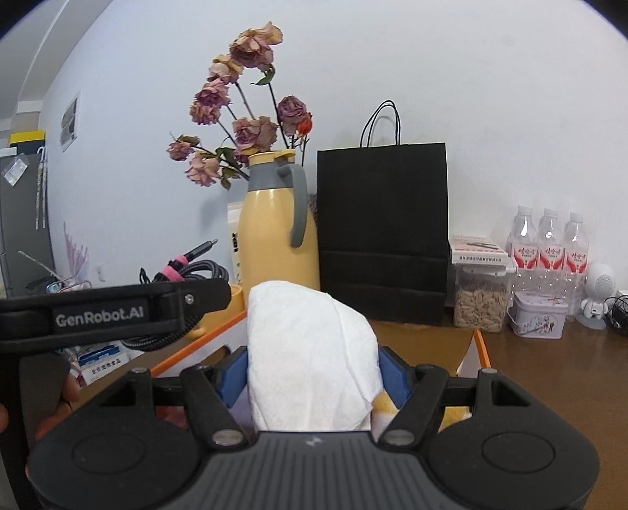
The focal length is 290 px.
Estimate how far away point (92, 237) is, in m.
1.252
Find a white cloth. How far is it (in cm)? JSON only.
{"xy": [314, 377], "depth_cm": 11.2}
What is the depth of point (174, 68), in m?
0.738
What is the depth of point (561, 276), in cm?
42.6
